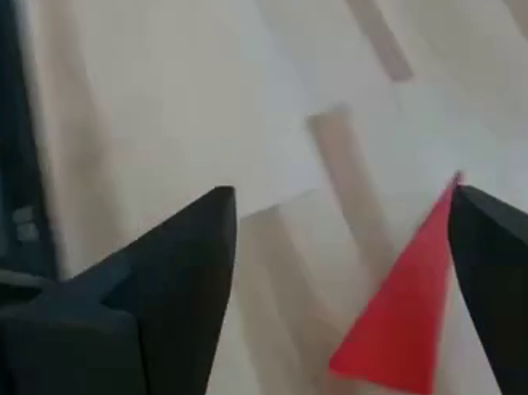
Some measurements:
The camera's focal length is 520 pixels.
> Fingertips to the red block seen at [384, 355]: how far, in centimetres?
7.2 cm
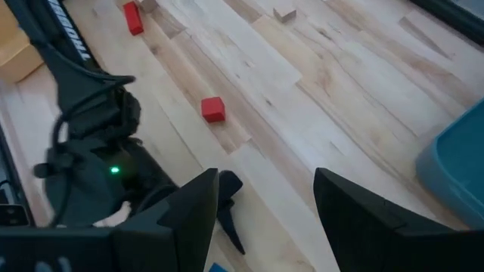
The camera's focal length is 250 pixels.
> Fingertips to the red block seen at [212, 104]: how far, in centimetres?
28.7 cm
